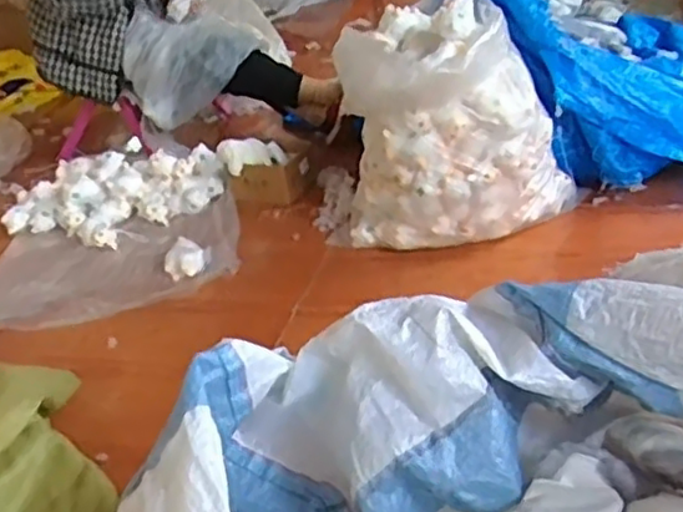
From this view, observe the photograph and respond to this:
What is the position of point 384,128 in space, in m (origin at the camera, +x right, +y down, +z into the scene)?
(0.084, -0.245, 1.421)

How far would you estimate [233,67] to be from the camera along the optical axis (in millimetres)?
1907

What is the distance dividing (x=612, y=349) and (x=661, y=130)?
2.921ft

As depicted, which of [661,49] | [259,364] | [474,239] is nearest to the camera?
[259,364]

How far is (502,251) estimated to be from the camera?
1.50m

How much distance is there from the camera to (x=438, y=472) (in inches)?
33.21

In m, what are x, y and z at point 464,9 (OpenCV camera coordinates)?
(0.237, -0.476, 1.396)

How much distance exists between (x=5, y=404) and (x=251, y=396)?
45.8cm

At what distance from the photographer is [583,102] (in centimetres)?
152.3

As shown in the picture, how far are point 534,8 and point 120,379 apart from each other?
3.519 feet

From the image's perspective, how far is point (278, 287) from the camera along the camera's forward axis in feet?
4.92

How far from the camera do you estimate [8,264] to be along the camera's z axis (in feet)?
5.64

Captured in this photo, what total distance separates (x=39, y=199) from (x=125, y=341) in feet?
2.13

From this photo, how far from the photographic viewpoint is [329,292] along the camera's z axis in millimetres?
1420

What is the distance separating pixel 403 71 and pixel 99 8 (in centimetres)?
96.9

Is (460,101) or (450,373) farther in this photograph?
(460,101)

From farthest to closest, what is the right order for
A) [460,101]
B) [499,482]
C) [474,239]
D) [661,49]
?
[661,49] > [474,239] > [460,101] > [499,482]

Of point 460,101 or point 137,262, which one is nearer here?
point 460,101

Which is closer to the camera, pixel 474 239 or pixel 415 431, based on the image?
pixel 415 431

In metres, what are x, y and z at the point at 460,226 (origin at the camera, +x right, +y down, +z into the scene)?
(0.241, -0.061, 1.485)

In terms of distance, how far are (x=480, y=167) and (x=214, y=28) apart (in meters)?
0.92

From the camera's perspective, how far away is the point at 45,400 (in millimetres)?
1227

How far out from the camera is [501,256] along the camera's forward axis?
148.9cm
